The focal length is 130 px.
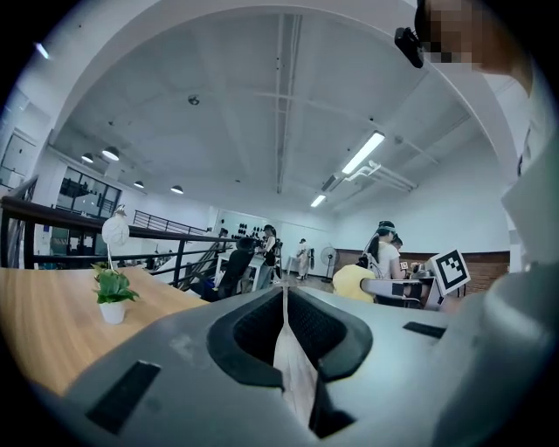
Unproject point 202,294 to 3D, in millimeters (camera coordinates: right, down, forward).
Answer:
(-921, 838, 1287)

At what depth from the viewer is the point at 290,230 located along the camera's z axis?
218.03 inches

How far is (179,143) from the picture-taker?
3.319 m

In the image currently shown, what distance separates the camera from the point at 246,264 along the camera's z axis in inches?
62.13

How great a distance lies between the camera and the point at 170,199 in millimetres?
5084

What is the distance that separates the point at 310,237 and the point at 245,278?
3.120 metres

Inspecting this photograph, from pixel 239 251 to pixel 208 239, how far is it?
0.907 metres

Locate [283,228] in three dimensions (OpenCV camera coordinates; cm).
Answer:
(7.7, 24.0, 556.7)

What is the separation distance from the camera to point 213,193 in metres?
5.421

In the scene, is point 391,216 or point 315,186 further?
point 315,186

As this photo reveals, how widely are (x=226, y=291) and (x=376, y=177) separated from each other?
314.3 centimetres

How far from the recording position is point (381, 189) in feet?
10.403

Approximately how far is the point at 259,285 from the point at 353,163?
118.03 inches

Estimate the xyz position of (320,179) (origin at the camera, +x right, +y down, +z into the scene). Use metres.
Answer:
(1.240, -1.397, 4.051)

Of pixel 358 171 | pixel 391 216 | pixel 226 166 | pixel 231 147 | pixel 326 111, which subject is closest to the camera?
pixel 326 111

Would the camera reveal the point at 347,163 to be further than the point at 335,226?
No

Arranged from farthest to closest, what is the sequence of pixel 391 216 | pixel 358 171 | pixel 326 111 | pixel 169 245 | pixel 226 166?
1. pixel 169 245
2. pixel 226 166
3. pixel 391 216
4. pixel 358 171
5. pixel 326 111

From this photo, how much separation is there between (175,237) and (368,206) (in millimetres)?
4590

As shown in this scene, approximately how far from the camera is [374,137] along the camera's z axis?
4.814 feet

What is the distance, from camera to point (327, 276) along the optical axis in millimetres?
5002

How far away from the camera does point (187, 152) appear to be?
3.766 metres

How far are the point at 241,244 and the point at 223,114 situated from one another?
286.2 centimetres

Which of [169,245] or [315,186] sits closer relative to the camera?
[315,186]
